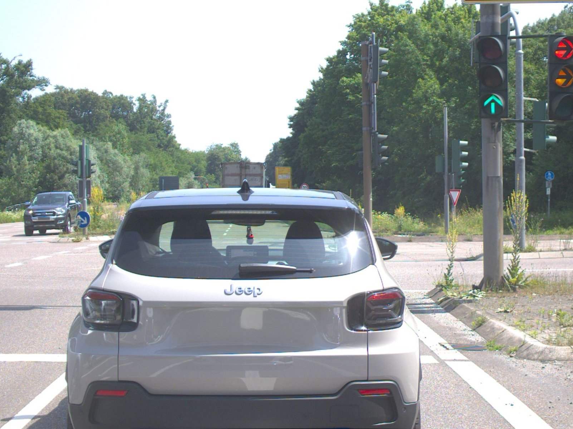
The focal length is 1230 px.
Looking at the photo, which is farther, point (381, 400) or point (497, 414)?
point (497, 414)

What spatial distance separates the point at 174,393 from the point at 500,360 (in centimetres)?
628

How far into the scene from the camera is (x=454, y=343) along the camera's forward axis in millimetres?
12586

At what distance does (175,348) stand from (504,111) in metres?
58.9

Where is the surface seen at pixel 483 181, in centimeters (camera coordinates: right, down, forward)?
(1063, -178, 6623)

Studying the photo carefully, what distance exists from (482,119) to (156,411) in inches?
2339

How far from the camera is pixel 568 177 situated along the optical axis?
56.0 meters

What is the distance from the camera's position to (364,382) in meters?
5.58

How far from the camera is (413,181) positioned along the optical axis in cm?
7029

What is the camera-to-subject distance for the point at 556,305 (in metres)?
15.0

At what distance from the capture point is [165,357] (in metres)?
5.46

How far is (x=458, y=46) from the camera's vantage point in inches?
2741

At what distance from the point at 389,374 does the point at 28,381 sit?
4988mm

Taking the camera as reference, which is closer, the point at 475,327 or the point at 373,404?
the point at 373,404

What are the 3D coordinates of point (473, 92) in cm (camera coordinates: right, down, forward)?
(974, -632, 6373)

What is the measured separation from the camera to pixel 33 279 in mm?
21272

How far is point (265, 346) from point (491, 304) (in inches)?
404

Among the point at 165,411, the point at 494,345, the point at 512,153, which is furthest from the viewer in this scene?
the point at 512,153

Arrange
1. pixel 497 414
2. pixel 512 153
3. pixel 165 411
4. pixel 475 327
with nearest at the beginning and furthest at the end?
pixel 165 411, pixel 497 414, pixel 475 327, pixel 512 153

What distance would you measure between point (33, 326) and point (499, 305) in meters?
5.65

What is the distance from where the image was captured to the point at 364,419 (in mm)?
5560

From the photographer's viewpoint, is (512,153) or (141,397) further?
(512,153)

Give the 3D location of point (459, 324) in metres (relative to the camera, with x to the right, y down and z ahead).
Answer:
(2.03, 1.28, 14.40)
